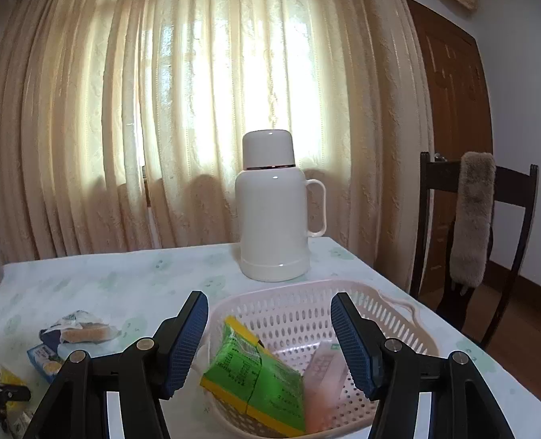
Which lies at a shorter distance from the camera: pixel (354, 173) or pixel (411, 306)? pixel (411, 306)
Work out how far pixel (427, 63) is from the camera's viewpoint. 42.6 inches
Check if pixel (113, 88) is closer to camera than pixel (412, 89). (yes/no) yes
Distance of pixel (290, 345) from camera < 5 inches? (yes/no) no
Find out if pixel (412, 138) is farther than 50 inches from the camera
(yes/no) no
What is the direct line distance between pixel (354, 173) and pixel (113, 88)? 42.1 inches
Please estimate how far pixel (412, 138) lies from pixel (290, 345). 42.9 inches
